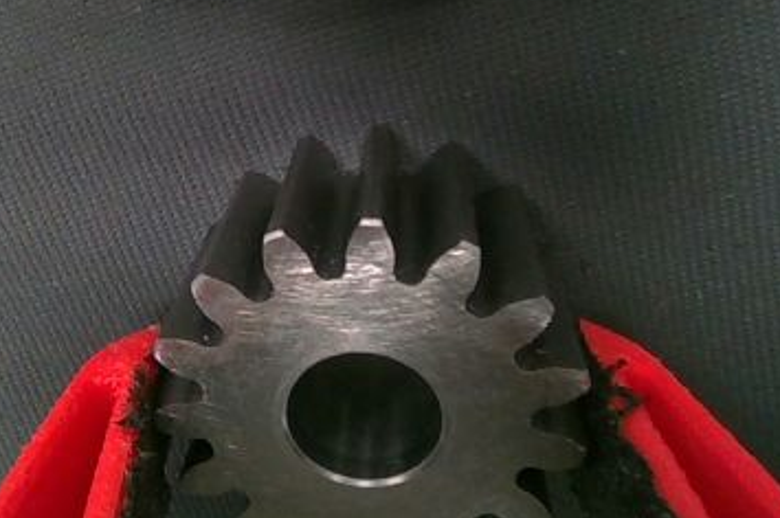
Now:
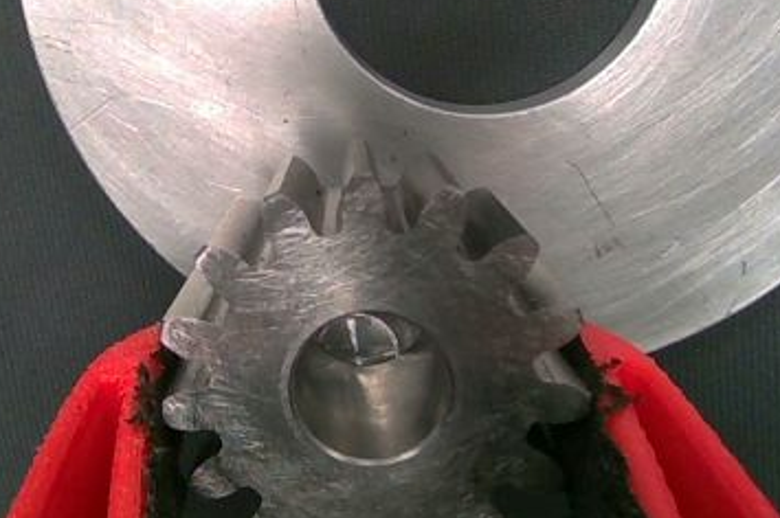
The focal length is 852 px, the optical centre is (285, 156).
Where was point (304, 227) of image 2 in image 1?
moved
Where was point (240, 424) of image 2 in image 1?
moved
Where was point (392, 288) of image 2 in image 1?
moved
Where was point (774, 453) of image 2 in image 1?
out of view
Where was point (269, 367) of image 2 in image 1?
moved
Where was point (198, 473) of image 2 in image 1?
on the gripper
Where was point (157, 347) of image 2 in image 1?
on the gripper
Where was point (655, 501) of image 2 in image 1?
on the gripper
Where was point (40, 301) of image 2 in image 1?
out of view
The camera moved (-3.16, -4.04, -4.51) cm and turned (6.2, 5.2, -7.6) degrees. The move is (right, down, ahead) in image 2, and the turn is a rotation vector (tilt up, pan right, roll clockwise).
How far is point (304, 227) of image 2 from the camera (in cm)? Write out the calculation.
Same point in image 1: it moved, so can't triangulate
Estimated depth ≈ 7.8 cm
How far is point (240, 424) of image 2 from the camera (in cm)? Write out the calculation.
Same point in image 1: it moved, so can't triangulate
Estimated depth ≈ 8.0 cm
